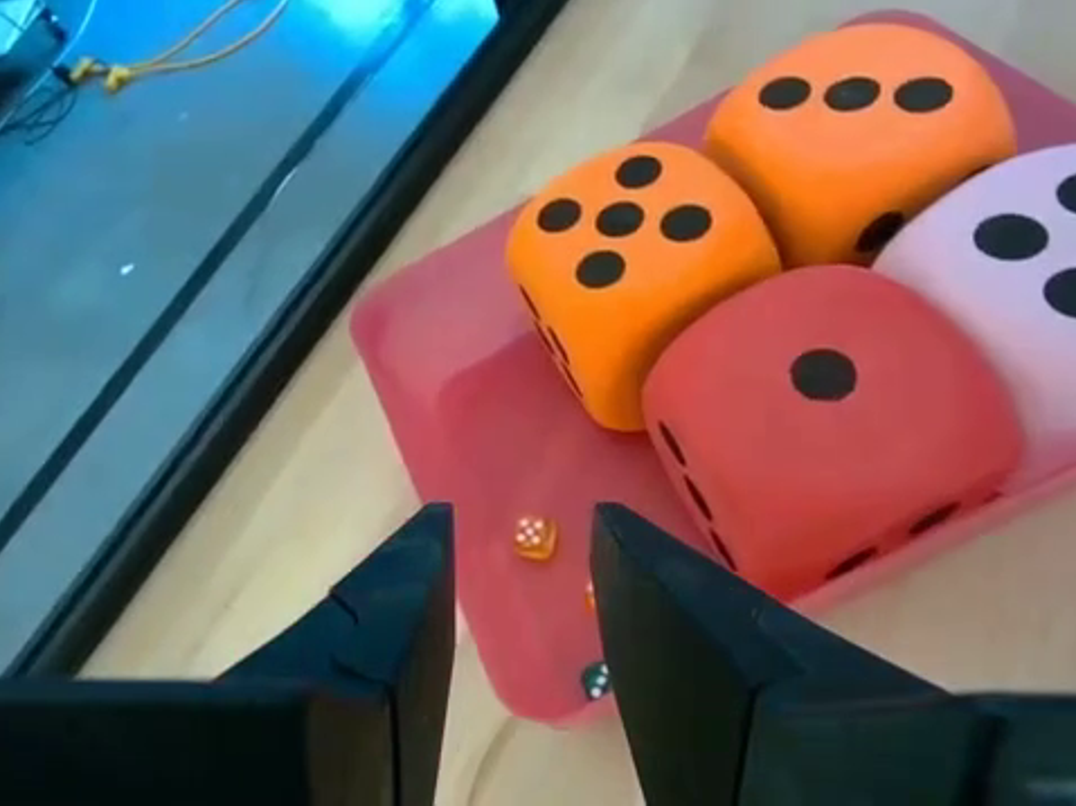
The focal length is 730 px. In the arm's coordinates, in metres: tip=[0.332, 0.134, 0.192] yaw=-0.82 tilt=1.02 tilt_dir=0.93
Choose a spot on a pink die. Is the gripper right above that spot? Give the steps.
Pink die: pixel (1029, 253)
Spot straight below the gripper: (631, 771)
Offset right in the image ≈ 0.140 m
Offset up in the image ≈ 0.112 m
Image right, in the arm's axes = (cos(yaw), sin(yaw)) = (cos(-0.82), sin(-0.82)) = (0.682, -0.731)
Image up, in the arm's axes = (-sin(yaw), cos(yaw)) = (0.731, 0.682)
Move = offset right * image right + offset up * image up = 0.140 * (0.682, -0.731) + 0.112 * (0.731, 0.682) = (0.177, -0.026) m
Target = tip + move = (0.332, 0.134) + (0.177, -0.026) = (0.509, 0.108) m
Length of the move = sqrt(0.177^2 + (-0.026)^2) = 0.179 m
Lined up (within 0.02 m)? 0.179 >= 0.02, so no
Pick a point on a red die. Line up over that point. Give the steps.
Red die: pixel (834, 426)
Spot straight below the gripper: (631, 771)
Offset right in the image ≈ 0.075 m
Offset up in the image ≈ 0.068 m
Image right, in the arm's axes = (cos(yaw), sin(yaw)) = (cos(-0.82), sin(-0.82)) = (0.682, -0.731)
Image up, in the arm's axes = (-sin(yaw), cos(yaw)) = (0.731, 0.682)
Move = offset right * image right + offset up * image up = 0.075 * (0.682, -0.731) + 0.068 * (0.731, 0.682) = (0.101, -0.008) m
Target = tip + move = (0.332, 0.134) + (0.101, -0.008) = (0.433, 0.126) m
Length of the move = sqrt(0.101^2 + (-0.008)^2) = 0.101 m
Lined up before the move (within 0.02 m)? 0.101 >= 0.02, so no
